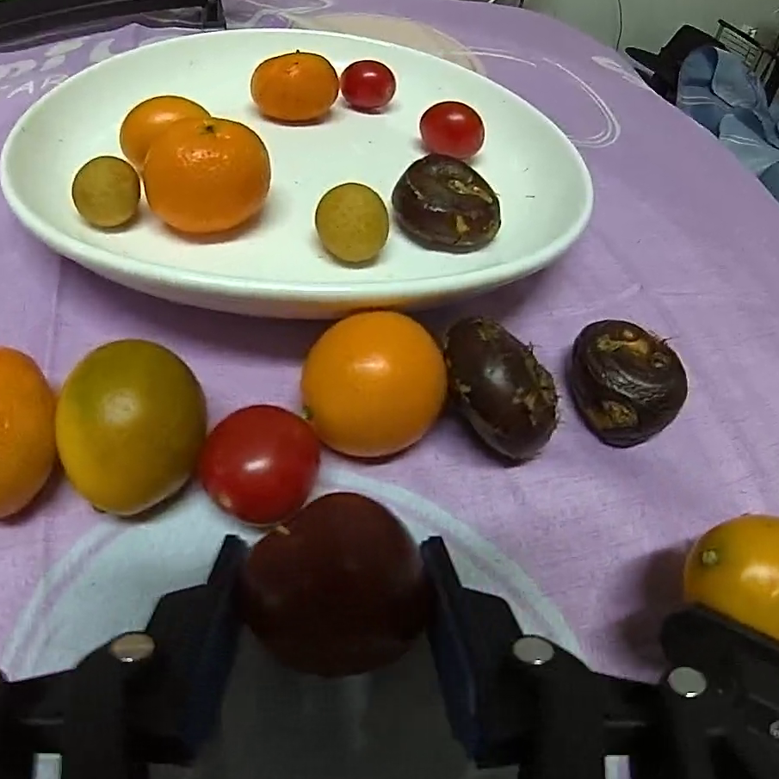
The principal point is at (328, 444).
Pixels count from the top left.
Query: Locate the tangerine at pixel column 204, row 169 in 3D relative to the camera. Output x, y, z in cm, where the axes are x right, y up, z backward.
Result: -4.1, 8.1, -15.6
